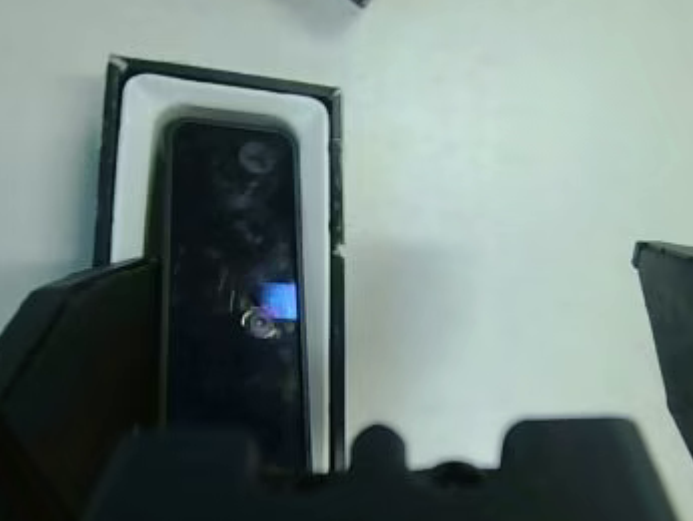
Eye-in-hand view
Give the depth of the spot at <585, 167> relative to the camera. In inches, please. 7.1 in
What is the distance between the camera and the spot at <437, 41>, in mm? 174 mm
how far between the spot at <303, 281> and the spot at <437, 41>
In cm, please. 9.0 cm
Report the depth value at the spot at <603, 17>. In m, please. 0.192 m
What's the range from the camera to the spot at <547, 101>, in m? 0.181 m
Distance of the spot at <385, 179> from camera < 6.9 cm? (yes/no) no
